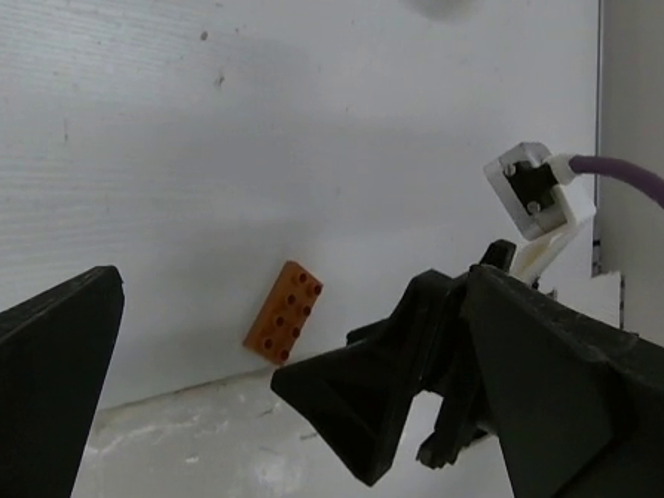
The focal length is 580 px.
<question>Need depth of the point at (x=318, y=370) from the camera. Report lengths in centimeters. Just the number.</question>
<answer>29.1</answer>
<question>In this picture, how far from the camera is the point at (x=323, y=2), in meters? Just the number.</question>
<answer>0.391</answer>
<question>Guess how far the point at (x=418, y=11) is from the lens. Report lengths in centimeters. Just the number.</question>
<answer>46.2</answer>
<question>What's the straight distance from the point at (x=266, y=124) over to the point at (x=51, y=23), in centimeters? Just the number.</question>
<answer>13.9</answer>
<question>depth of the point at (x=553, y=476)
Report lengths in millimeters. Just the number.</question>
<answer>101</answer>
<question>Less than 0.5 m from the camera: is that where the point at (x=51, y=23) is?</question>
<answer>Yes.</answer>
